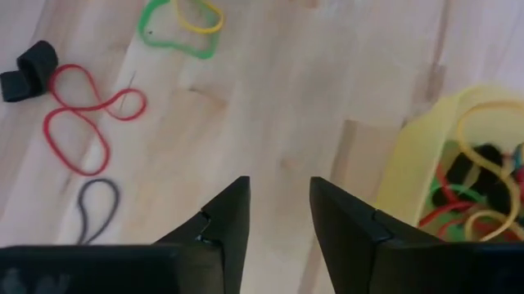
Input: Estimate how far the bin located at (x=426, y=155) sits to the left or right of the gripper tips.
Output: Estimate: 7.9 cm to the right.
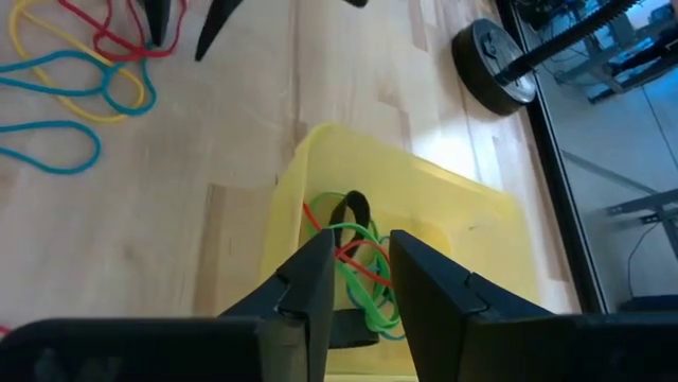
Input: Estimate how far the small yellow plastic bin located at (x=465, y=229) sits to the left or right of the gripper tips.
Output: Estimate: 9.8 cm to the right.
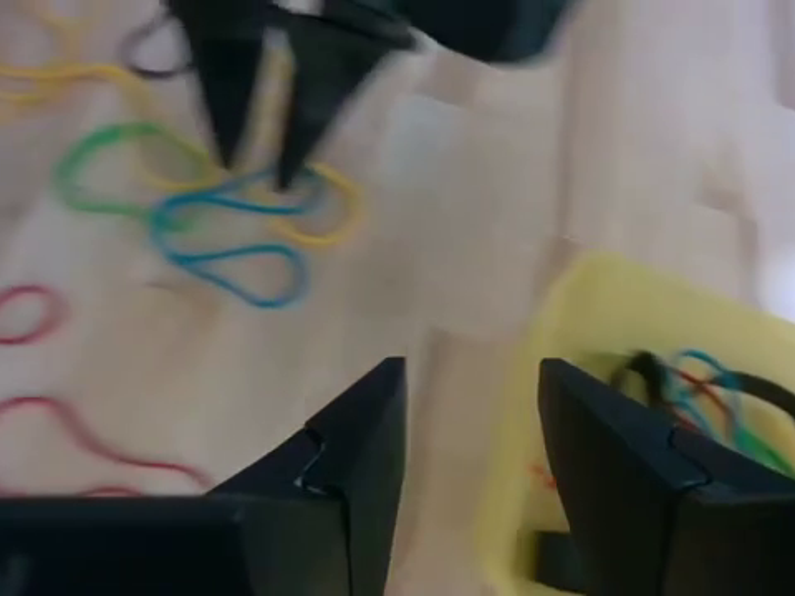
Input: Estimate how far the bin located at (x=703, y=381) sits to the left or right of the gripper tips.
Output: Estimate: 10.9 cm to the right.
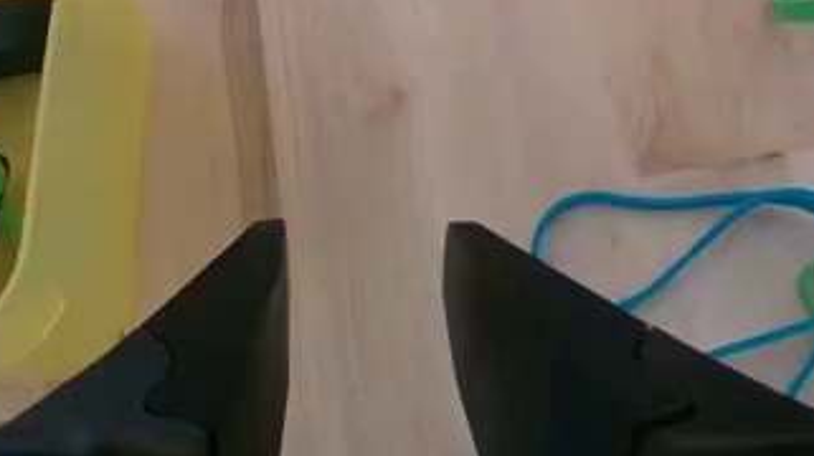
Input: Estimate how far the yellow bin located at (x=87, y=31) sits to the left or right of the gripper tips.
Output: Estimate: 5.8 cm to the left.
